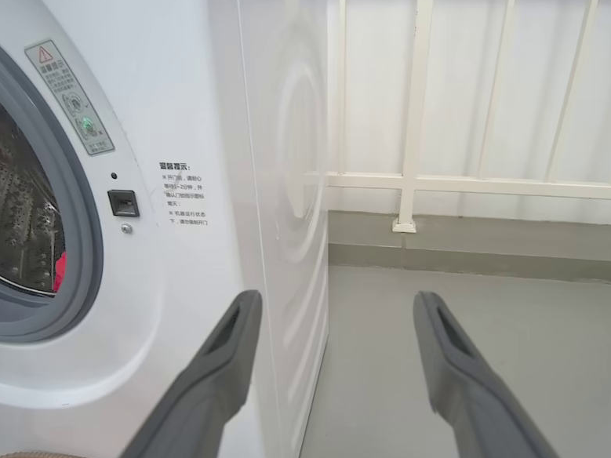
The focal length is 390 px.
[INFO] the white railing near (x=529, y=185) camera distance: 117 centimetres
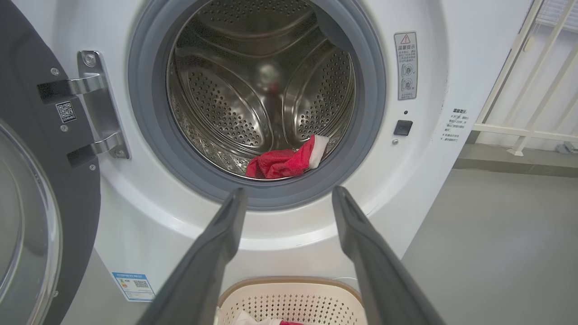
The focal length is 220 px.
[INFO] the door hinge near (x=97, y=108) camera distance: 27 centimetres
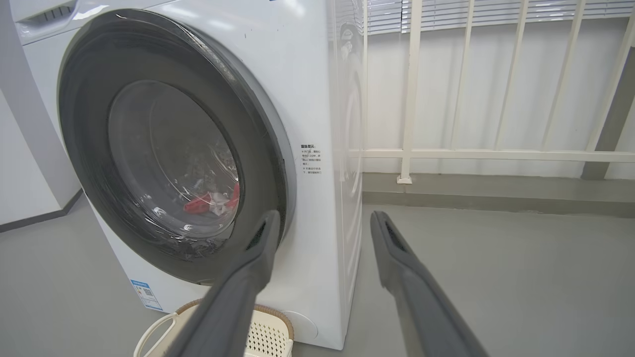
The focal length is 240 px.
[INFO] the cream basket near (x=268, y=331) camera distance: 57 centimetres
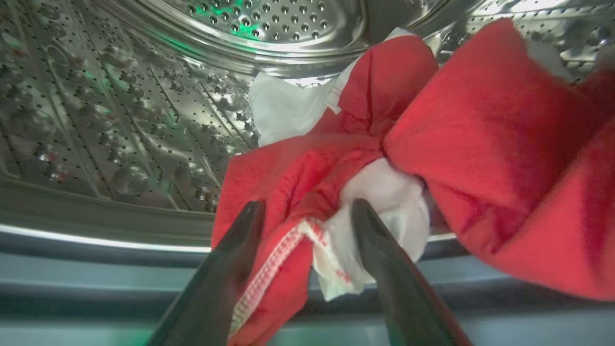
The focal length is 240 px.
[INFO] pixel (x=133, y=39) camera distance: 28 centimetres
